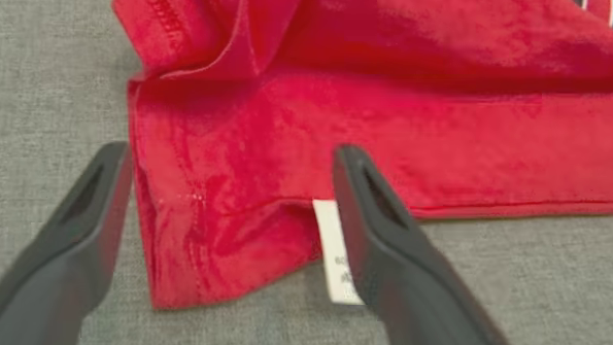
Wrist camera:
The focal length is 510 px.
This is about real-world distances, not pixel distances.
Q: Next, the distance between the spot at (150, 213) and the spot at (257, 178).
A: 0.036 m.
Q: Next, the distance between the spot at (569, 133) and the spot at (375, 95).
A: 0.072 m.
Q: Next, the distance between the spot at (414, 32) and the spot at (590, 44).
A: 0.067 m.
Q: From the camera, how far is the spot at (339, 299)?
A: 0.146 m.
